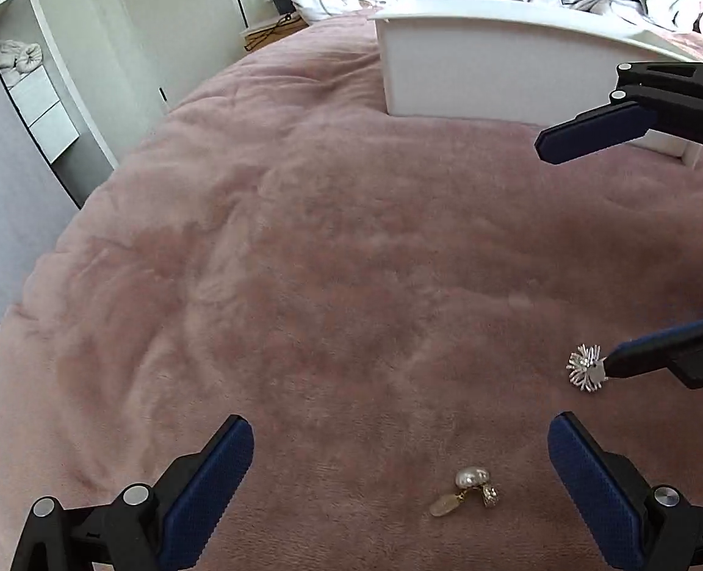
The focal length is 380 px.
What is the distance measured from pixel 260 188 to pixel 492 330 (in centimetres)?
19.4

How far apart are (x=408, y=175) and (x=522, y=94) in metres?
0.127

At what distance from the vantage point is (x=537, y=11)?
0.963ft

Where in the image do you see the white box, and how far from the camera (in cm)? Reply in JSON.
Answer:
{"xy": [490, 60], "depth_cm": 23.7}

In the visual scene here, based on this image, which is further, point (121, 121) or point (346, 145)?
point (121, 121)

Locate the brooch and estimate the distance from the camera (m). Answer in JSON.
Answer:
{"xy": [585, 367], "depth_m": 0.137}

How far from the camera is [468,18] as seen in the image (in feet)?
0.700

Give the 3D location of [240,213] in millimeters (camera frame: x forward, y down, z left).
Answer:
(252, -51, 78)

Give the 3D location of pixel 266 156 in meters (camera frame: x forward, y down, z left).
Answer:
(0.300, -0.109, 0.074)

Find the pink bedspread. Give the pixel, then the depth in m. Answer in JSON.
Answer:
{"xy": [332, 258], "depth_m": 0.208}

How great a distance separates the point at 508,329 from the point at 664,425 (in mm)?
87

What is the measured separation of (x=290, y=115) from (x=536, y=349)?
0.987 ft

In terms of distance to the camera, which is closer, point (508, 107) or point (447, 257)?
point (447, 257)

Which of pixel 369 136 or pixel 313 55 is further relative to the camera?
pixel 313 55

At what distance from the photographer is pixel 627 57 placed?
0.610 ft

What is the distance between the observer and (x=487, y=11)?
0.314 meters

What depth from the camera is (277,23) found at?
1181mm

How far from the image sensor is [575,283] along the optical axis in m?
0.167

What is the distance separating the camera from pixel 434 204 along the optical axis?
22.1 centimetres

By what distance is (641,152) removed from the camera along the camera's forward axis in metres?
0.234
